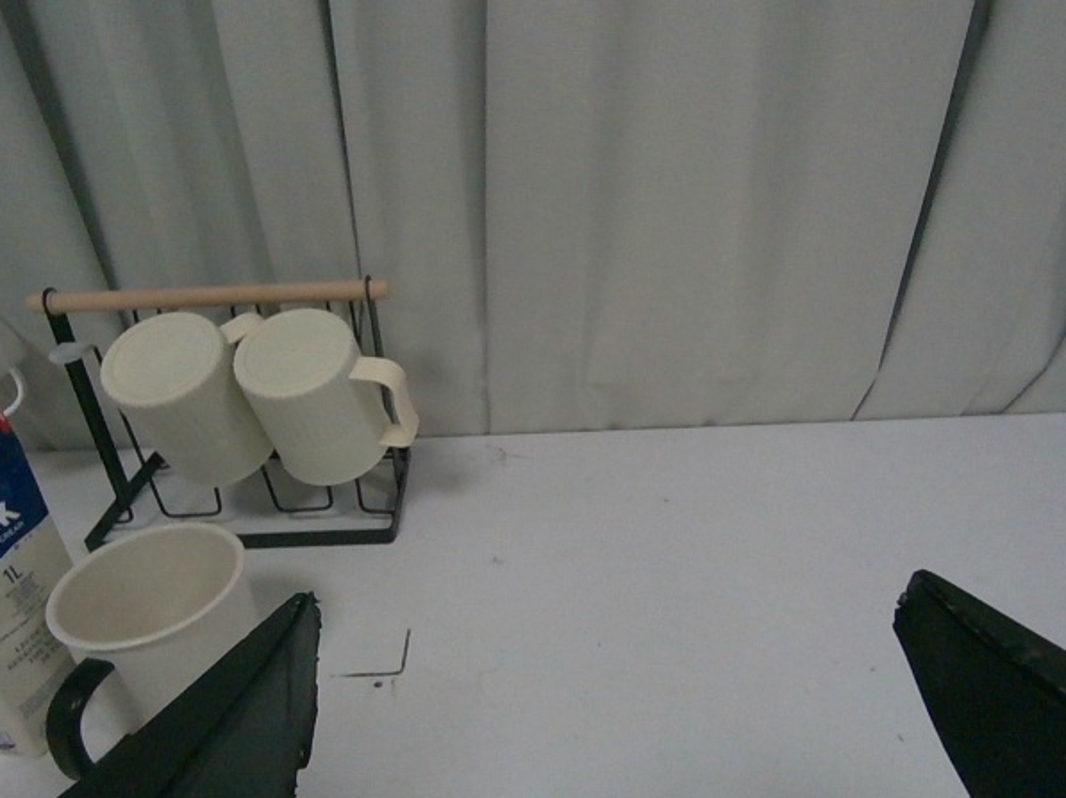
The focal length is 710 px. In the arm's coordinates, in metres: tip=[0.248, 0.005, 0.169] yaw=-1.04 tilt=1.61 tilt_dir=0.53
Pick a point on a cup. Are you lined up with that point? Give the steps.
Cup: pixel (313, 391)
Spot straight below the gripper: below the image
Gap right in the image ≈ -0.134 m
Gap up in the image ≈ 0.303 m
Image right, in the arm's axes = (cos(yaw), sin(yaw)) = (cos(-1.04), sin(-1.04)) = (0.506, -0.862)
Image up, in the arm's axes = (-sin(yaw), cos(yaw)) = (0.862, 0.506)
Move = gap right × image right + gap up × image up = -0.134 × (0.506, -0.862) + 0.303 × (0.862, 0.506) = (0.193, 0.269) m
Goal = tip + move = (0.248, 0.005) + (0.193, 0.269) = (0.441, 0.274) m
Distance to move = √(0.193² + 0.269²) = 0.331 m
Lined up (within 0.02 m)? 0.331 ≥ 0.02, so no
